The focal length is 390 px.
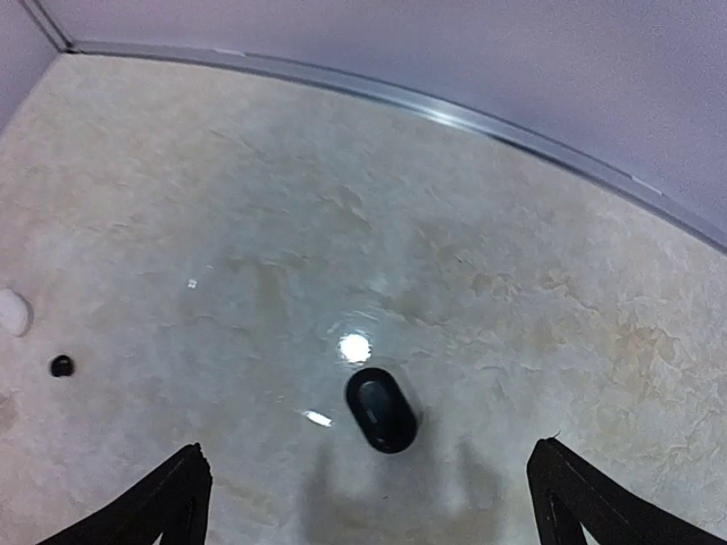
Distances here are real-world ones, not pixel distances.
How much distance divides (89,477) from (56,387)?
0.095 meters

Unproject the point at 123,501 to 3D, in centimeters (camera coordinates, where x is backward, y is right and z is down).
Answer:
(-6.0, -5.1, 4.8)

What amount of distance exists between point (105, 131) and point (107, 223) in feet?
0.444

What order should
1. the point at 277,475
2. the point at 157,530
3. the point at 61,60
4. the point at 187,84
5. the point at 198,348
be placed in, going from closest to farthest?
the point at 157,530 → the point at 277,475 → the point at 198,348 → the point at 187,84 → the point at 61,60

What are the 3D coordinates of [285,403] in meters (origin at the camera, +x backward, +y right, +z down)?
(-0.285, -0.062, 0.103)

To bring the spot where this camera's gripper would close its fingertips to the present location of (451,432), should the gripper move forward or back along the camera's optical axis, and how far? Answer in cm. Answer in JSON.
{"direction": "forward", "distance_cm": 18.1}

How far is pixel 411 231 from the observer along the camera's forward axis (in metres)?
0.323

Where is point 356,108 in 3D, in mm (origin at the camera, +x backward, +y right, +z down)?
(-363, -9, -162)

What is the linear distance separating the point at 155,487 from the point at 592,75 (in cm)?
37.6

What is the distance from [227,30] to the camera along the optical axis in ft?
1.229

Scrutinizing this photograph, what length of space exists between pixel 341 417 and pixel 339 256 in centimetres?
12.9

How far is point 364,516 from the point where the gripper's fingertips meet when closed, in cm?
21.2

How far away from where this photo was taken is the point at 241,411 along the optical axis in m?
0.283

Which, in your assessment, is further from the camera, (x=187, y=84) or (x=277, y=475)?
(x=187, y=84)

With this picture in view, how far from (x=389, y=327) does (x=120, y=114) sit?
0.402 m

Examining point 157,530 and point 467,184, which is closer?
point 157,530

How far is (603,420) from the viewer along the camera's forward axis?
0.269 meters

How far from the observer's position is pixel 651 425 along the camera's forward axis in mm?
264

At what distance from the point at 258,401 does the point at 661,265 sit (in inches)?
15.49

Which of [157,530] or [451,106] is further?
[451,106]

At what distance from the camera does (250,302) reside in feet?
1.014

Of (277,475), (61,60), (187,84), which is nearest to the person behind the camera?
(277,475)

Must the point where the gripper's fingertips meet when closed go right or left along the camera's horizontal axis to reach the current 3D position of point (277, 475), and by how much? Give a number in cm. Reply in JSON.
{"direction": "left", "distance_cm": 6.9}

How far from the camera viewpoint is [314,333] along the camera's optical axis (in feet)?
0.985

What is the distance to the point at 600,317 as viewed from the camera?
0.295 m

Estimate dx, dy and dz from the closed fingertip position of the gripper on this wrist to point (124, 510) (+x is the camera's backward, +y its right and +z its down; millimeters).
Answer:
(36, -50, -4)

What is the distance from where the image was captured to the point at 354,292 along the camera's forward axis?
1.014 feet
